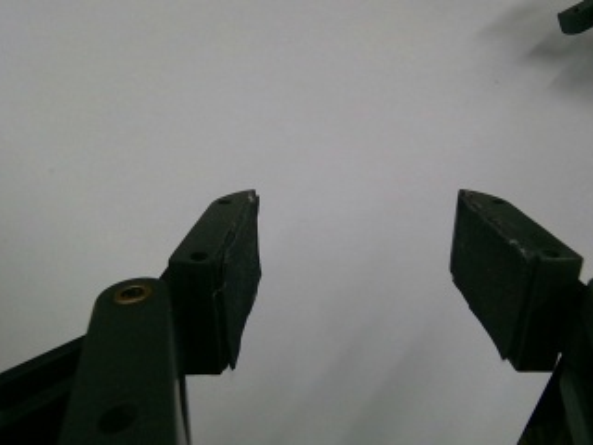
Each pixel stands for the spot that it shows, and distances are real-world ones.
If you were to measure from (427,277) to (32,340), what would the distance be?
0.604 feet

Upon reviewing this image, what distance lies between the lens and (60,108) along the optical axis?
0.28 m

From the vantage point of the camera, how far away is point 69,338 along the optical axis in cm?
18.5

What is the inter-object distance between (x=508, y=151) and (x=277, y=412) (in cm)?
21.5

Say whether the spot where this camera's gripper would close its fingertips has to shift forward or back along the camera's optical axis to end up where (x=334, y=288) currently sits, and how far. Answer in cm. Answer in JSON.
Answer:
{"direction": "forward", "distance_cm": 9.1}

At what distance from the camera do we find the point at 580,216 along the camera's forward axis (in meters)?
0.22

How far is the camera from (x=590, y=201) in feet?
0.76

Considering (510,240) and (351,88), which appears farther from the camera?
(351,88)

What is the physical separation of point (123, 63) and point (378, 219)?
0.734ft

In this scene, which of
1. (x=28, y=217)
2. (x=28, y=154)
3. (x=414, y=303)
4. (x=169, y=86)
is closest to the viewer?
(x=414, y=303)

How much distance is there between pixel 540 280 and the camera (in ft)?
0.24

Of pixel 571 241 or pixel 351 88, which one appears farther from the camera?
pixel 351 88

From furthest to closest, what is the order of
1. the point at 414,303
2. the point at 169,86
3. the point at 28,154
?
1. the point at 169,86
2. the point at 28,154
3. the point at 414,303

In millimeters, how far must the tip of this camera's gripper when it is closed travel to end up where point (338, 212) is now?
119

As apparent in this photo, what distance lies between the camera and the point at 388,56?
0.32 metres

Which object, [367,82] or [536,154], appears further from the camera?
[367,82]

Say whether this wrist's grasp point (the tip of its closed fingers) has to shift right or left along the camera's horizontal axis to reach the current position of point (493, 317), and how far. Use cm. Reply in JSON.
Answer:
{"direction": "right", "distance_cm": 3.0}

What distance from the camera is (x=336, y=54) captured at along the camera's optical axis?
0.32 m

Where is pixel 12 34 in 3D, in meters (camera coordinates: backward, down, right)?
(-0.327, -0.144, -0.217)

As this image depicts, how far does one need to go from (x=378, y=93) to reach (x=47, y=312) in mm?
240

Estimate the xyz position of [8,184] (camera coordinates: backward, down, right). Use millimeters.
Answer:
(-238, -21, -160)

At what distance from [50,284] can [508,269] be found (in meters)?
0.20

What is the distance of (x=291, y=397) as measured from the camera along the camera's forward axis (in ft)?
0.55

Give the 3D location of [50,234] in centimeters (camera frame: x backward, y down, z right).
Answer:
(-21.8, 0.6, -12.6)

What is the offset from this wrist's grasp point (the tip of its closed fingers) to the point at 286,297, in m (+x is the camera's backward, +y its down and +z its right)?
(-0.089, 0.041, -0.019)

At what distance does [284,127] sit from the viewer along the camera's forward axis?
0.875 feet

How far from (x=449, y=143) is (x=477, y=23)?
170mm
